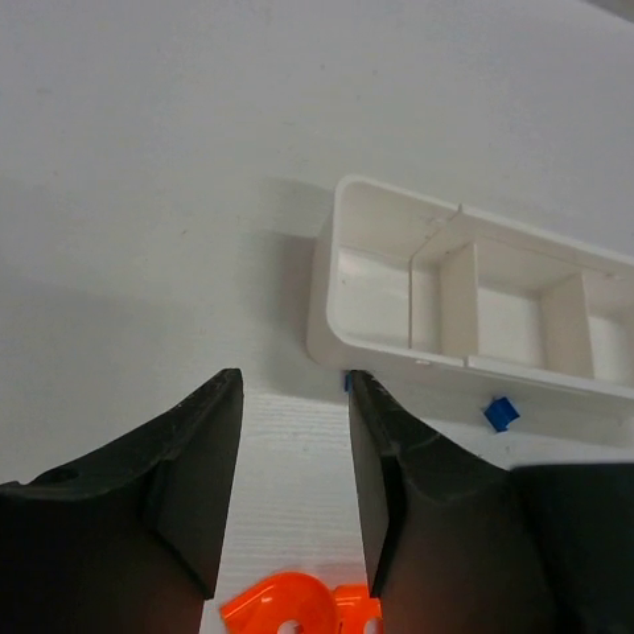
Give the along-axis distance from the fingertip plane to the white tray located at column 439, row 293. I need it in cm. 15.2
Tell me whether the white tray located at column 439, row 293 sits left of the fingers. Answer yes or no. No.
